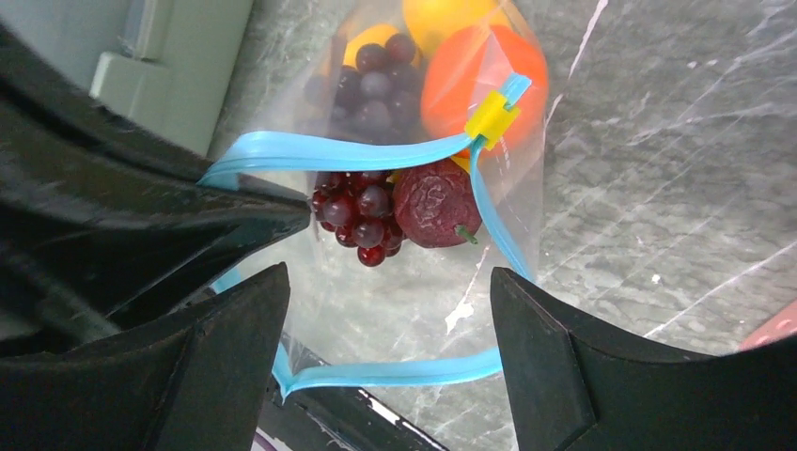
Query: How far must the arm move sideways so the gripper is aligned with the dark red-brown round fruit near x=432, y=194? A rough figure will do.
Result: 2 cm right
Query: what's the forward distance to the dark red-brown round fruit near x=432, y=194 from the fingertips along the approach axis
A rough figure will do.
Result: approximately 9 cm
